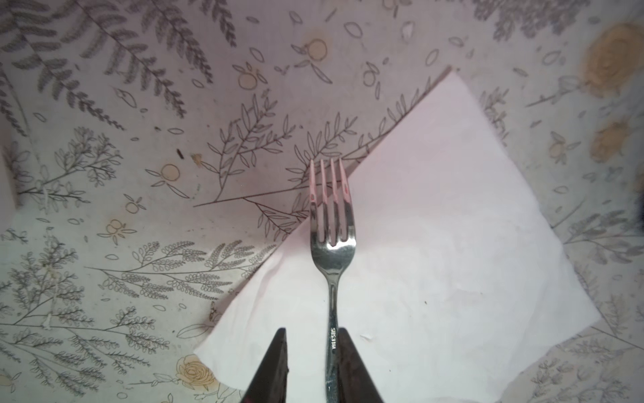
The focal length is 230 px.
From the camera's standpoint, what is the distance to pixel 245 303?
0.442 feet

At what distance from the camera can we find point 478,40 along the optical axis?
0.104 m

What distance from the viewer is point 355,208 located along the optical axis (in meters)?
0.123

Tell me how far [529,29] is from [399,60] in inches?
2.42

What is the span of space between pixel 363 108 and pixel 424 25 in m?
0.041

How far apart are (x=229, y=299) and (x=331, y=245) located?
71 millimetres

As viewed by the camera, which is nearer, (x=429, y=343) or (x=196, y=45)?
(x=196, y=45)

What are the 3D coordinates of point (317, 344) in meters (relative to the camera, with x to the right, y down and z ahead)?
(0.003, 0.080, 0.146)

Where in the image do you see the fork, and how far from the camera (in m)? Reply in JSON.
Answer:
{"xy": [333, 240], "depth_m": 0.113}

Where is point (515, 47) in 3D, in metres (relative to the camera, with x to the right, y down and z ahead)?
(0.096, -0.072, 0.106)

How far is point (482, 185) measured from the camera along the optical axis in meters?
0.124

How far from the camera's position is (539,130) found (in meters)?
0.118

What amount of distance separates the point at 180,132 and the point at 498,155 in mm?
163

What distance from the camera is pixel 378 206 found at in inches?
4.86

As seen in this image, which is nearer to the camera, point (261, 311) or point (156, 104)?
point (156, 104)

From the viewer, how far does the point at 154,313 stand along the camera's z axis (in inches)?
5.29

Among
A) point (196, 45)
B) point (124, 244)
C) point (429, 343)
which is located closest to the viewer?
point (196, 45)

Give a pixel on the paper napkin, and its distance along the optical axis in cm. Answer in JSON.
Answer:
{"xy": [452, 262], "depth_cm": 13.6}

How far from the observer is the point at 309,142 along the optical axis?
0.112m
